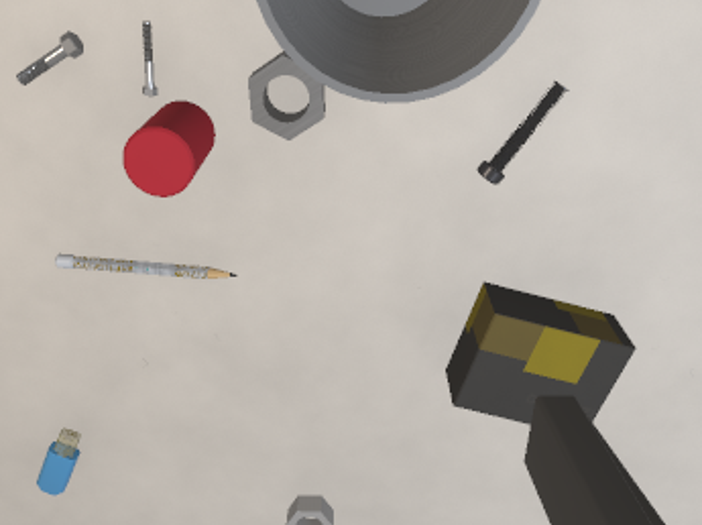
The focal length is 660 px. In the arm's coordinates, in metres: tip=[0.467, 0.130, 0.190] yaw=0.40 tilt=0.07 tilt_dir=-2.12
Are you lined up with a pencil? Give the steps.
Pencil: at (139, 267)
Going straight down, the gripper lands at: (317, 94)
Error right in the picture ≈ -0.093 m
Error up in the picture ≈ -0.093 m
Picture right, in the arm's axes = (cos(yaw), sin(yaw)) = (cos(0.40), sin(0.40)) = (0.921, 0.389)
Picture up, in the arm's axes = (-sin(yaw), cos(yaw)) = (-0.389, 0.921)
Move = error right × picture right + error up × picture up = -0.093 × (0.921, 0.389) + (-0.093) × (-0.389, 0.921) = (-0.049, -0.122) m
Target = tip + move = (0.467, 0.130) + (-0.049, -0.122) = (0.418, 0.008) m
Distance to move = √((-0.049)² + (-0.122)²) = 0.131 m
Lined up (within 0.02 m)? 0.131 ≥ 0.02, so no
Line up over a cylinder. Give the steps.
Cylinder: at (169, 149)
Going straight down, the gripper lands at: (317, 94)
Error right in the picture ≈ -0.058 m
Error up in the picture ≈ -0.017 m
Picture right, in the arm's axes = (cos(yaw), sin(yaw)) = (cos(0.40), sin(0.40)) = (0.921, 0.389)
Picture up, in the arm's axes = (-sin(yaw), cos(yaw)) = (-0.389, 0.921)
Move = error right × picture right + error up × picture up = -0.058 × (0.921, 0.389) + (-0.017) × (-0.389, 0.921) = (-0.047, -0.038) m
Target = tip + move = (0.467, 0.130) + (-0.047, -0.038) = (0.420, 0.092) m
Distance to move = √((-0.047)² + (-0.038)²) = 0.060 m
Lined up already (within 0.02 m)? 0.060 ≥ 0.02, so no
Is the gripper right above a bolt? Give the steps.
Bolt: at (149, 62)
Going straight down, the gripper lands at: (317, 94)
Error right in the picture ≈ -0.076 m
Error up in the picture ≈ 0.010 m
Picture right, in the arm's axes = (cos(yaw), sin(yaw)) = (cos(0.40), sin(0.40)) = (0.921, 0.389)
Picture up, in the arm's axes = (-sin(yaw), cos(yaw)) = (-0.389, 0.921)
Move = error right × picture right + error up × picture up = -0.076 × (0.921, 0.389) + 0.010 × (-0.389, 0.921) = (-0.074, -0.020) m
Target = tip + move = (0.467, 0.130) + (-0.074, -0.020) = (0.393, 0.110) m
Distance to move = √((-0.074)² + (-0.020)²) = 0.077 m
Lined up (within 0.02 m)? 0.077 ≥ 0.02, so no
